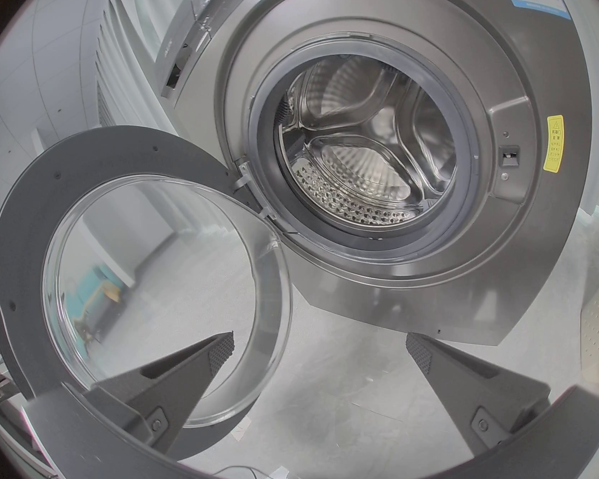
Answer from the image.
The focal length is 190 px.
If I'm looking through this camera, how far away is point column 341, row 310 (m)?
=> About 0.53 metres from the camera.
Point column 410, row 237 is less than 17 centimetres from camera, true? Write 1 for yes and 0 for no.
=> 0
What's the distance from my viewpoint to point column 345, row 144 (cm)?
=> 48 centimetres.
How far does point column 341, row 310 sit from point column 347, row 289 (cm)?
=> Close to 15 centimetres.
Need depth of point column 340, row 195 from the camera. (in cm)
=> Looks like 54 centimetres.
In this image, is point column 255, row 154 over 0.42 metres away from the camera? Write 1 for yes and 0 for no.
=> 0
